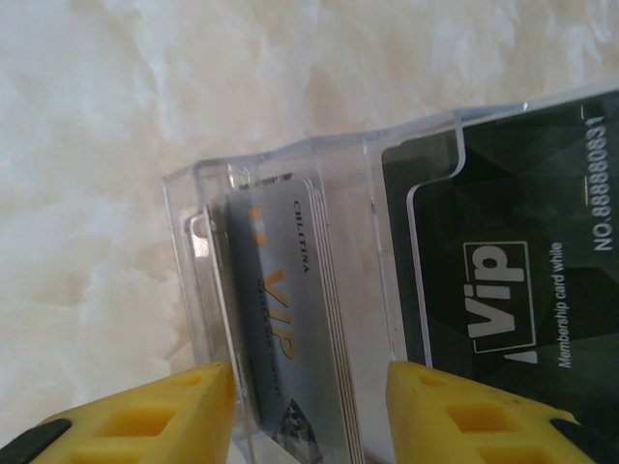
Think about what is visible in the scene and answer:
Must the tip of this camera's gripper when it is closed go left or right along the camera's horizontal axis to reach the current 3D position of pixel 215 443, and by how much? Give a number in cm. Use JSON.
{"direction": "left", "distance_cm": 2.0}

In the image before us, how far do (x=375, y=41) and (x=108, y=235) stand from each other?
0.13 metres

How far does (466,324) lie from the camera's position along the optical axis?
0.325ft

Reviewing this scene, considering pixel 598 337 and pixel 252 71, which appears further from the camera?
pixel 252 71

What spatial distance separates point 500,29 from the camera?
193 millimetres

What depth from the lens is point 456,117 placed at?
0.09 m

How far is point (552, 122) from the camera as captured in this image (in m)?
0.08

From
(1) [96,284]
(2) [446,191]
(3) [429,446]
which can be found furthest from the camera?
(1) [96,284]

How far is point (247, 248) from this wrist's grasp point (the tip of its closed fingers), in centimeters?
3.9

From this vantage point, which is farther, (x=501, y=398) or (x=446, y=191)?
(x=446, y=191)

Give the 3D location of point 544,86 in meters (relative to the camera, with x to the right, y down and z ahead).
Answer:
(0.131, -0.083, 0.210)

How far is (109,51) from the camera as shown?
0.12 metres

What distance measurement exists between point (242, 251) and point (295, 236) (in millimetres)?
22

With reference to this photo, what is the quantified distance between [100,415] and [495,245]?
0.09 metres

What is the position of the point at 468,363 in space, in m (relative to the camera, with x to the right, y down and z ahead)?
(0.042, 0.034, 0.101)

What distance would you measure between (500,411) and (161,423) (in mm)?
63

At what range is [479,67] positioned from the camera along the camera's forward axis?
0.19 metres

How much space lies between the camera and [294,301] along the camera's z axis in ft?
0.32

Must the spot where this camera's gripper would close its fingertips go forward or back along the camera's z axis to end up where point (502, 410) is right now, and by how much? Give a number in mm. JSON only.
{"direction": "back", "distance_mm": 26}

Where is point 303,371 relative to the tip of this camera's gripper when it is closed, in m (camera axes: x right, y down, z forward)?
(-0.002, 0.001, 0.008)

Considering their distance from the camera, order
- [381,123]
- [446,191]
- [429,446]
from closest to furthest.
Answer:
[429,446]
[446,191]
[381,123]

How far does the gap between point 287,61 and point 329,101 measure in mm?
22

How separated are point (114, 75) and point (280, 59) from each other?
58mm

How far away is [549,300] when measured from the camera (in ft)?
0.28

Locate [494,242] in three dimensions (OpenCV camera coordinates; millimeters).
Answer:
(44, 1, 90)

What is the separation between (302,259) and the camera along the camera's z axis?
95mm
